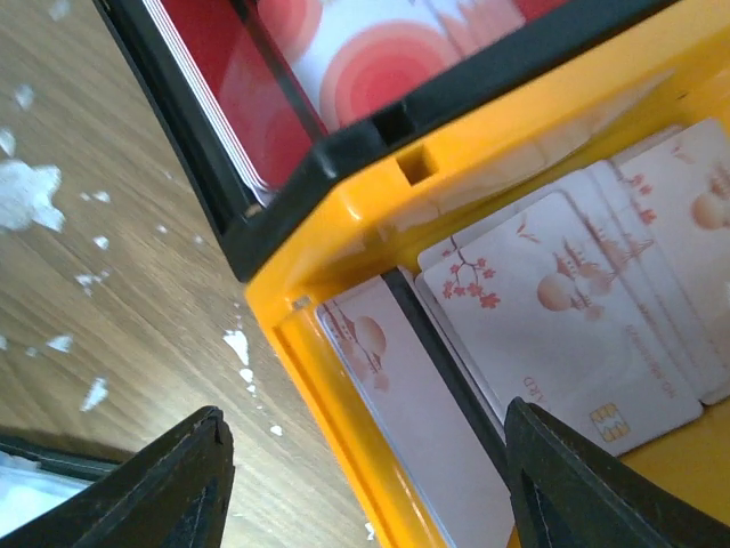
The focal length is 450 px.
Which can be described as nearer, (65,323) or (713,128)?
(713,128)

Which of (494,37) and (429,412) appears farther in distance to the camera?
(494,37)

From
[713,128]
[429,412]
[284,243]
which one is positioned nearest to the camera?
[284,243]

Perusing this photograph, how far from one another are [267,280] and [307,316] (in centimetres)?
1.5

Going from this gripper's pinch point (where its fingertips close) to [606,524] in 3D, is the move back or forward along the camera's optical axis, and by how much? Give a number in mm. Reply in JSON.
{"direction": "back", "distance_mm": 35}

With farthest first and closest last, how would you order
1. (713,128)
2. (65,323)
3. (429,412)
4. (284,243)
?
(65,323), (713,128), (429,412), (284,243)

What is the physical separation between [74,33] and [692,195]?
0.796 ft

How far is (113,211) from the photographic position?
174 millimetres

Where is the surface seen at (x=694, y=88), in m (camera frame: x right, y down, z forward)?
(0.109, -0.062, 0.147)

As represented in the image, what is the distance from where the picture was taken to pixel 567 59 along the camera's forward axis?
9.1cm

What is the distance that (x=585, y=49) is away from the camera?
0.09 meters

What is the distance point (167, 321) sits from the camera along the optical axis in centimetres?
17.0

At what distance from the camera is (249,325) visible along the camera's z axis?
0.17 meters

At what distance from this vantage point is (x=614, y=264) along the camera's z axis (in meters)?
0.15

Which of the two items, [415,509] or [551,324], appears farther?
[551,324]

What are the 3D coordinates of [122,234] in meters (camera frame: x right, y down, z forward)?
(-0.095, -0.016, 0.173)

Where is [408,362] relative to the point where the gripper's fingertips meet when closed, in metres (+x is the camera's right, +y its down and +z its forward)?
(0.012, -0.007, 0.040)

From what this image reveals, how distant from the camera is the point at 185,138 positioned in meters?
0.14

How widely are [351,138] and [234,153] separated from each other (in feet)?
0.14

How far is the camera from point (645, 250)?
150 mm

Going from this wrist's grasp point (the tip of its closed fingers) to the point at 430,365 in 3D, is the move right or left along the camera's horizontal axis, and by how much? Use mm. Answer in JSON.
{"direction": "right", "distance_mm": 20}

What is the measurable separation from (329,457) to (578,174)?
0.13 metres

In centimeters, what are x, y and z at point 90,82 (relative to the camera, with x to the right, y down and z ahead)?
(-11.1, -7.8, 17.8)

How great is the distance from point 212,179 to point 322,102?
54 mm

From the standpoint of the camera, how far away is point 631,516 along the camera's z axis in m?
0.06

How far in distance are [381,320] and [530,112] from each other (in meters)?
0.07

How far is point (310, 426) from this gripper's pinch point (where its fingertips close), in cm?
7.6
